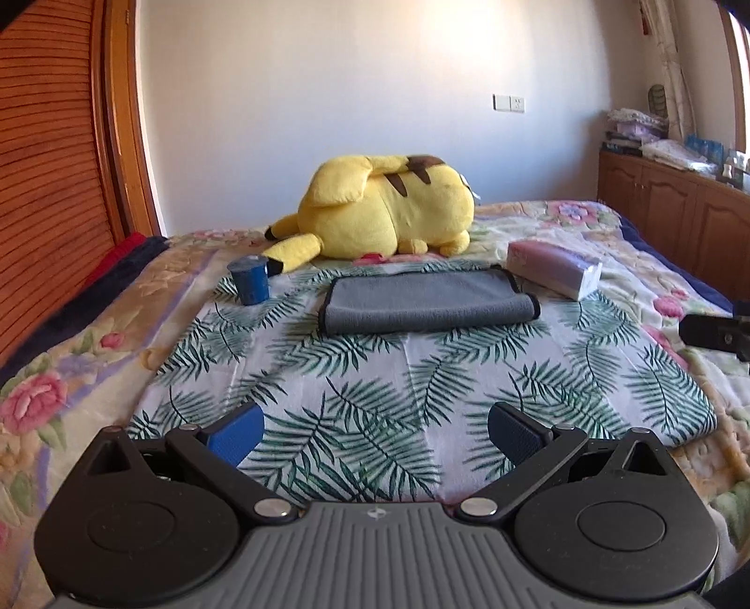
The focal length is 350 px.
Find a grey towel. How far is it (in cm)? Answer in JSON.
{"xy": [457, 299], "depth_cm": 48.0}
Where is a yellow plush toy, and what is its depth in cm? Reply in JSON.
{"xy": [360, 206], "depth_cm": 66.1}
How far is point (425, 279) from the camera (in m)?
0.546
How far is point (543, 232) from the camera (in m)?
0.830
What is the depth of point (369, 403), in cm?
33.0
